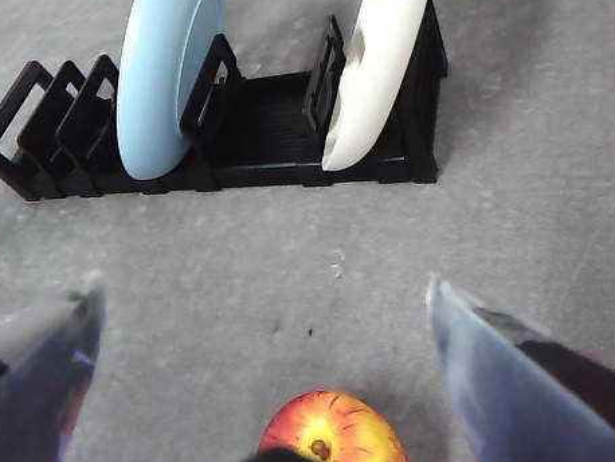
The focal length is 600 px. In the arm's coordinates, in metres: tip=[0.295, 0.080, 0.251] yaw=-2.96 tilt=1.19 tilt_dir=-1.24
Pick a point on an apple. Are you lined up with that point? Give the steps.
Apple: at (329, 426)
Spot straight below the gripper: below the picture
Gap right in the picture: about -0.032 m
Gap up in the picture: about 0.046 m
Picture right, in the arm's axes = (cos(yaw), sin(yaw)) = (cos(-2.96), sin(-2.96)) = (-0.984, -0.181)
Picture up, in the arm's axes = (-sin(yaw), cos(yaw)) = (0.181, -0.984)
Move = gap right * picture right + gap up * picture up = -0.032 * (-0.984, -0.181) + 0.046 * (0.181, -0.984) = (0.040, -0.039) m
Target = tip + move = (0.295, 0.080) + (0.040, -0.039) = (0.335, 0.041) m
Length of the move = sqrt(0.040^2 + (-0.039)^2) = 0.056 m
Lined up (within 0.02 m)? 0.056 >= 0.02, so no
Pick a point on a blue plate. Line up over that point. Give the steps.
Blue plate: at (176, 10)
Spot straight below the gripper: below the picture
Gap right in the picture: about -0.088 m
Gap up in the picture: about 0.278 m
Picture right, in the arm's axes = (cos(yaw), sin(yaw)) = (cos(-2.96), sin(-2.96)) = (-0.984, -0.181)
Picture up, in the arm's axes = (-sin(yaw), cos(yaw)) = (0.181, -0.984)
Move = gap right * picture right + gap up * picture up = -0.088 * (-0.984, -0.181) + 0.278 * (0.181, -0.984) = (0.137, -0.258) m
Target = tip + move = (0.295, 0.080) + (0.137, -0.258) = (0.432, -0.178) m
Length of the move = sqrt(0.137^2 + (-0.258)^2) = 0.292 m
Lined up already (within 0.02 m)? 0.292 >= 0.02, so no
